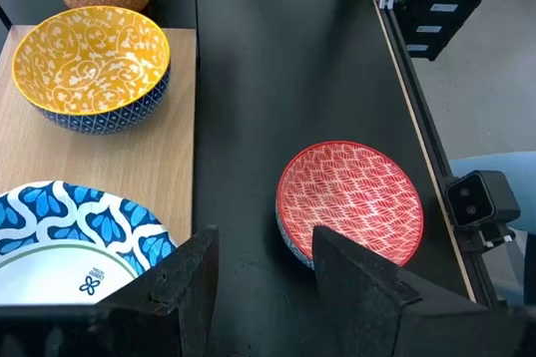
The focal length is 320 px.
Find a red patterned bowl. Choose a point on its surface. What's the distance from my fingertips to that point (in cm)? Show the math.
Where the fingertips would meet: at (267, 239), depth ≈ 11.0 cm
Red patterned bowl: at (346, 190), depth ≈ 31.5 cm
Ahead = object depth - fingertip depth = 31.5 - 11.0 = 20.5 cm
Right of the fingertips ≈ 9.7 cm
Down from the fingertips ≈ -1.1 cm
Distance = sqrt(ahead^2 + right^2 + down^2) = sqrt(20.5^2 + 9.7^2 + (-1.1)^2) = 22.7 cm
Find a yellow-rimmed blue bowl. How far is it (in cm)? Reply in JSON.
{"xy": [91, 59], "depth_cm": 29.9}
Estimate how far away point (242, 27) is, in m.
0.417
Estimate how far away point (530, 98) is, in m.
1.539
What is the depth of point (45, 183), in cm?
19.9
